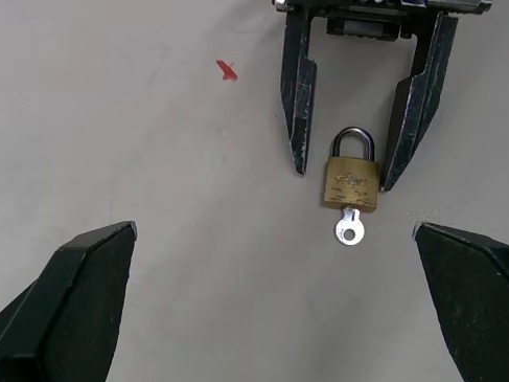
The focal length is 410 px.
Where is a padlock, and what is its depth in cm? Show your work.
Position in the image: (351, 185)
Opposite edges: (327, 166), (378, 172)
Apparent span = √((378 − 327)² + (172 − 166)²) = 51 px
Actual span ≈ 2.3 cm
Distance = focal length × actual span ÷ apparent span = 410 × 2.3 ÷ 51 = 18.5 cm
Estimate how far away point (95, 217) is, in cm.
19.8
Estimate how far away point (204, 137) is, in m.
0.21
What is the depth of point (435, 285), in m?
0.10
